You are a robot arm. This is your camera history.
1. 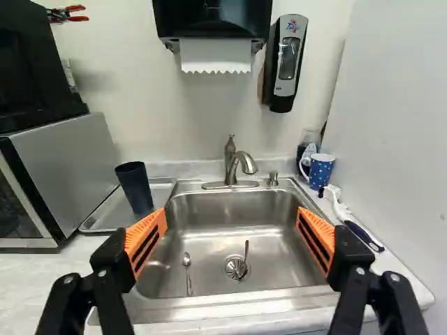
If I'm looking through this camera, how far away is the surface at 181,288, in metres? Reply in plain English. Roughly 0.557 meters.
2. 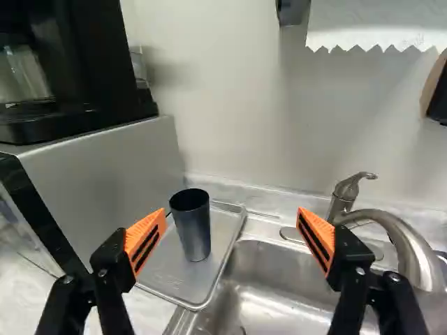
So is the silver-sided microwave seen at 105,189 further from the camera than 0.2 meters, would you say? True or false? true
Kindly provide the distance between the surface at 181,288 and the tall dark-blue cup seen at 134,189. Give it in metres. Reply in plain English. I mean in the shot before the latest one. Approximately 0.372 meters.
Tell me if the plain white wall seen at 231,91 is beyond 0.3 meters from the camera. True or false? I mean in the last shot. true
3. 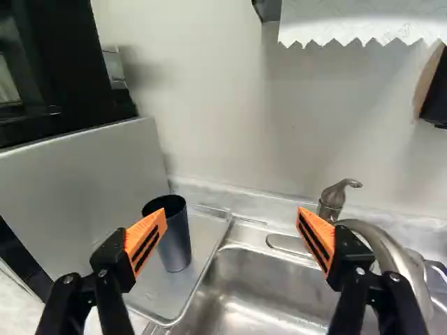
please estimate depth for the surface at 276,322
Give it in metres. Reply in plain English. Roughly 0.457 meters from the viewpoint.
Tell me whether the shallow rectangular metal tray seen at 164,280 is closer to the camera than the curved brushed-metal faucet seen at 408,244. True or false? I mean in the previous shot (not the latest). false
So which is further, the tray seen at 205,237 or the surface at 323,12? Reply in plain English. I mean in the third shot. The tray seen at 205,237 lies farther out.
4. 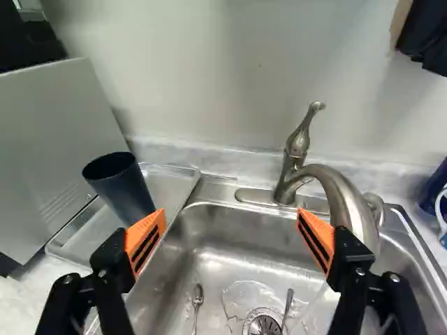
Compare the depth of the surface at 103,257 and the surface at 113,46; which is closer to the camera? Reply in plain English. That's the surface at 103,257.
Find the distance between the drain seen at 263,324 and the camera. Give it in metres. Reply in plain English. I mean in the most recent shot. About 0.418 meters from the camera.
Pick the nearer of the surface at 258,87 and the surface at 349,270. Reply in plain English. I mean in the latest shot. Looks like the surface at 349,270.
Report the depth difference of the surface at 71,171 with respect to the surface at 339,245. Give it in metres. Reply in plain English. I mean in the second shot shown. Around 0.145 meters deeper.
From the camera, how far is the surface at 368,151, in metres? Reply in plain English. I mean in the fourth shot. Looks like 0.422 meters.
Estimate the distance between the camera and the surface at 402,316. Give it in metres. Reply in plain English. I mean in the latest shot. 0.078 meters from the camera.
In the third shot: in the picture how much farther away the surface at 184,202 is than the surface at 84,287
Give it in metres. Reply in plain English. About 0.263 meters.
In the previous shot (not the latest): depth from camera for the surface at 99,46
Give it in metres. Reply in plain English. Roughly 0.325 meters from the viewpoint.
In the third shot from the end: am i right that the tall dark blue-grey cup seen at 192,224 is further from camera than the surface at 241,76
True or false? false
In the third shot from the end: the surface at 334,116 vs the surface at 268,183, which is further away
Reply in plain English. My answer is the surface at 268,183.
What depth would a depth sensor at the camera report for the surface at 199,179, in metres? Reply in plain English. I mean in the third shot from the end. Estimated at 0.616 meters.
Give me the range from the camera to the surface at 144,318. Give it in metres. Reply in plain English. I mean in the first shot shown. Depth: 0.319 meters.
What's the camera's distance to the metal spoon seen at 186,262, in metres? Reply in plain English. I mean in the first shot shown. Maybe 0.635 meters.
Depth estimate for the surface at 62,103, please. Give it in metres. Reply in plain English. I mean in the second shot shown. Around 0.312 meters.
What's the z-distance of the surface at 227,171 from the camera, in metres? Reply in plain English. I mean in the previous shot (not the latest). 0.545 meters, roughly.
